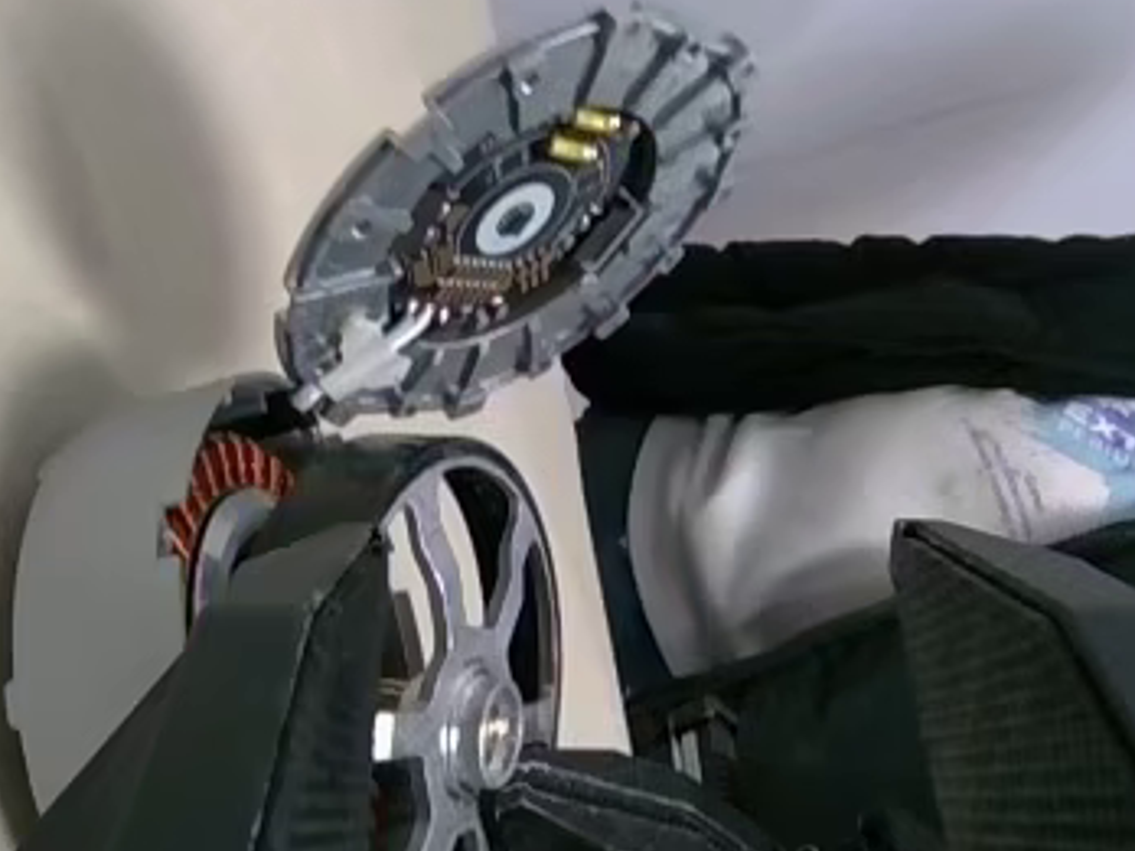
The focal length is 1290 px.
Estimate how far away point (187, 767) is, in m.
0.070
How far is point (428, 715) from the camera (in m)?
0.189
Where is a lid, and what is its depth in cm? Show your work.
Position in the image: (494, 233)
Edges: (282, 351), (750, 71)
Size in the image = √((750 - 282)² + (351 - 71)²) = 545 px
Real size ≈ 8.6 cm
Depth = focal length · real size / size in the image = 1290 · 8.6 / 545 = 20.4 cm
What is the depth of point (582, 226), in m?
0.223
